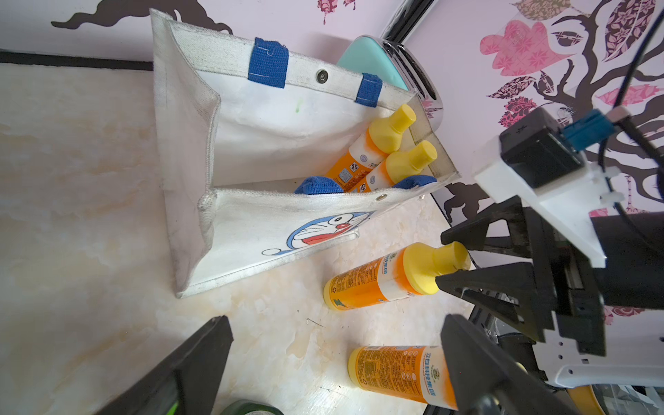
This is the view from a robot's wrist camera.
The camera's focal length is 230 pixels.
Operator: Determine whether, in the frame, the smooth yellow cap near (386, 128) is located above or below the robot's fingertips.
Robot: above
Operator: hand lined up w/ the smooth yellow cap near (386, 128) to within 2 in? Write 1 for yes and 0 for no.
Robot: 0
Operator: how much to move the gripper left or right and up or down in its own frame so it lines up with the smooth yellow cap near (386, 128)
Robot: 2.8 in right, 1.0 in up
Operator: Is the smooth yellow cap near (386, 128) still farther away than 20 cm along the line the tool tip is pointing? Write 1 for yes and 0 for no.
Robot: 1
